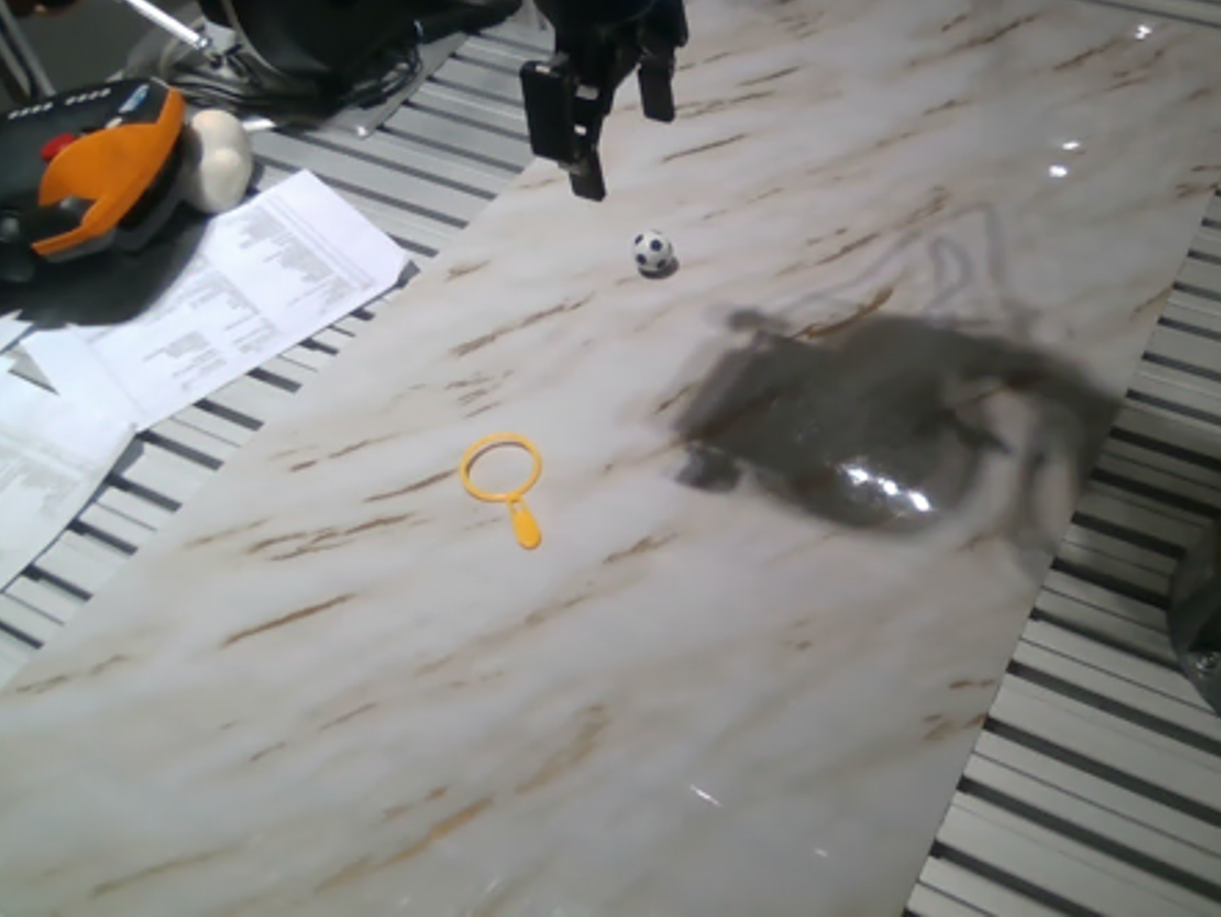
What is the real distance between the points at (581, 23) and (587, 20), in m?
0.004
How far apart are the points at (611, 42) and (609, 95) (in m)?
0.031
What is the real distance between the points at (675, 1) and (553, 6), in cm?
11.0
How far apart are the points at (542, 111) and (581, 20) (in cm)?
5.7
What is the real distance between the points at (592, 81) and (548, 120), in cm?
4.0
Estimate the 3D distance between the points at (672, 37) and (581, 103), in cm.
10.0
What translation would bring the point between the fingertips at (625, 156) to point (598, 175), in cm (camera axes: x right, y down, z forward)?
-1.2, 2.1, -4.4
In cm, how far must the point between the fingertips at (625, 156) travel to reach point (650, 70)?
5.8
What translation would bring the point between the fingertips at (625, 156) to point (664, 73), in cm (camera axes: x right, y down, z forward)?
2.6, -5.4, -0.2
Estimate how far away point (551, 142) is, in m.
0.761
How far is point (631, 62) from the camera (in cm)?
79.1
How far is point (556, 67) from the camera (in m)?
0.733
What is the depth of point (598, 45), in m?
0.752
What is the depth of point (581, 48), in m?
0.740
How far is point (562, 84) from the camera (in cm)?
72.8
